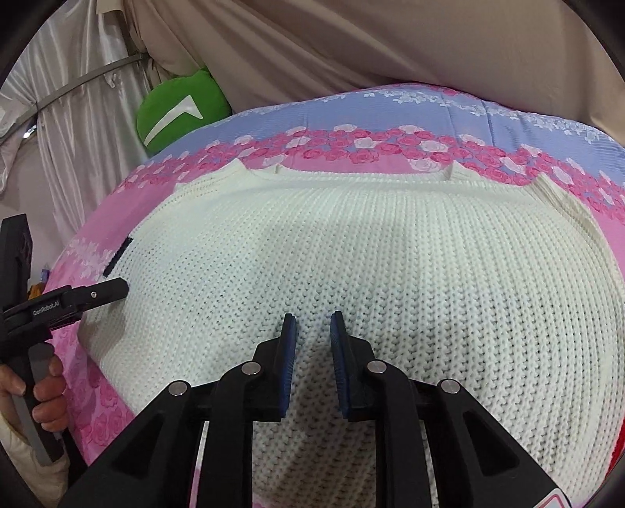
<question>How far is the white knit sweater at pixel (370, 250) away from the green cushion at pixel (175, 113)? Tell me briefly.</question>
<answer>About 81.7 cm.</answer>
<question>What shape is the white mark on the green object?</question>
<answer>A checkmark or swoosh</answer>
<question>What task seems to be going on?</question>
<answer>Someone seems to be using hand-held grippers to handle or fold a white knit garment.</answer>
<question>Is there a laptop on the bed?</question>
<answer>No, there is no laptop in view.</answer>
